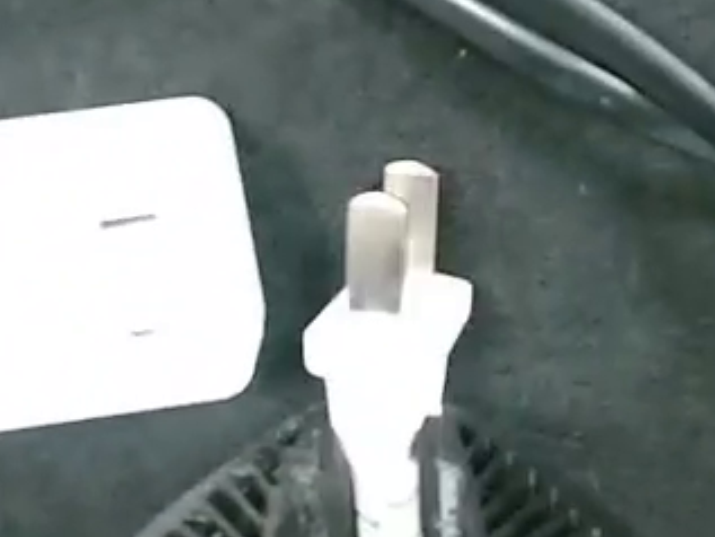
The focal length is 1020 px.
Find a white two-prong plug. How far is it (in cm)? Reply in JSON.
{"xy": [386, 368], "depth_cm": 11.3}
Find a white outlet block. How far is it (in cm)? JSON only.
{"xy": [1, 267], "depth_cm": 10.2}
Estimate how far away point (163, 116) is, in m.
0.109
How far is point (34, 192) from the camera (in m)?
0.100
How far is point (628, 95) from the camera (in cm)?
11.5
